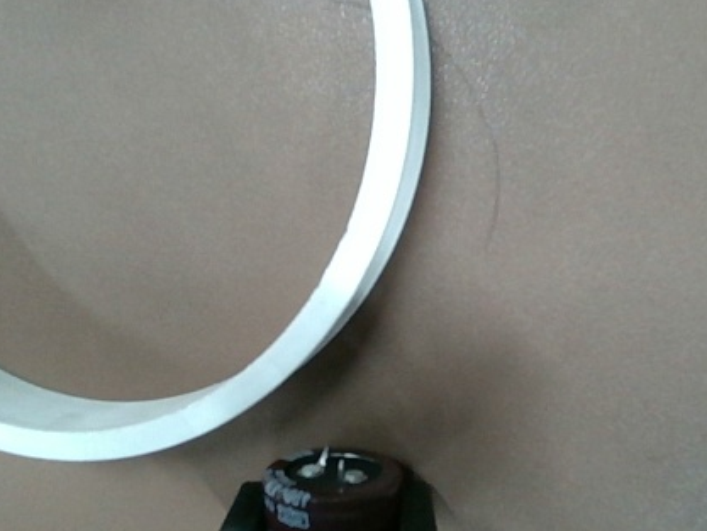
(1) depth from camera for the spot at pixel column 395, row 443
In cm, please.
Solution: 15.4 centimeters.
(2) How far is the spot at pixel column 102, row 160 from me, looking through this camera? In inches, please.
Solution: Roughly 6.5 inches from the viewpoint.
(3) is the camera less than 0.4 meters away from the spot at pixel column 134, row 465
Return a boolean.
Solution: true
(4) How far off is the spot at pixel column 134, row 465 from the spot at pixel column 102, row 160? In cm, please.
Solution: I get 7.8 centimeters.
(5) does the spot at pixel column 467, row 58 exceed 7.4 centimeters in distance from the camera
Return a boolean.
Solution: true
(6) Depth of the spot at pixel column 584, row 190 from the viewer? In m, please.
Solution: Maybe 0.141 meters.
